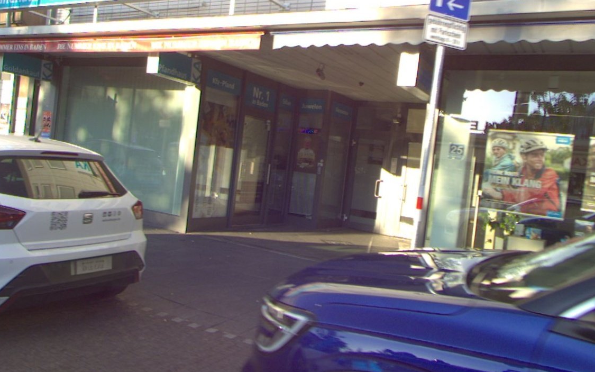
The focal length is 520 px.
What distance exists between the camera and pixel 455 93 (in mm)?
6829

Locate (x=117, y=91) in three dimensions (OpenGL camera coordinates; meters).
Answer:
(-3.55, 1.79, -10.24)

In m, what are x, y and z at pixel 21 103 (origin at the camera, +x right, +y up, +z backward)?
(-6.12, 1.75, -11.45)

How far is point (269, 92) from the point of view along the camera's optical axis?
10.7 m

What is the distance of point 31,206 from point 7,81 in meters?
9.98

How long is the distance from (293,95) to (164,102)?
4618 millimetres

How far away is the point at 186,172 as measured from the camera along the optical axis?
891cm

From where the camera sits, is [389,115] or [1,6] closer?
[1,6]

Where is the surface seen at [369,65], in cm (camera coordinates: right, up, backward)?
(111, 178, -805)

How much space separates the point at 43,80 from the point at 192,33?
5.03 meters

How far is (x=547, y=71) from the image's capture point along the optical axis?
20.4 feet

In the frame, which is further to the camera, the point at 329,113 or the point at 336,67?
the point at 329,113

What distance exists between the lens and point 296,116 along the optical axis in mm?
11561

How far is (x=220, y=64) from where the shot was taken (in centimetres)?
917

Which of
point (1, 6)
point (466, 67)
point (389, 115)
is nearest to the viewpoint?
point (466, 67)

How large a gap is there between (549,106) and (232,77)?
5548 millimetres

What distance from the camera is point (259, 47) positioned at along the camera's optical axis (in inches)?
262

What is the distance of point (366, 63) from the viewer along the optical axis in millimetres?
7851

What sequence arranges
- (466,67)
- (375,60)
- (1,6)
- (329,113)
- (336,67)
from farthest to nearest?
(329,113)
(1,6)
(336,67)
(375,60)
(466,67)

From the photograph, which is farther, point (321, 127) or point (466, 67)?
point (321, 127)

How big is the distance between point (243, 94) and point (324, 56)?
2.52 meters

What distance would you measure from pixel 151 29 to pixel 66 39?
2168 mm

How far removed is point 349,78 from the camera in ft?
30.4
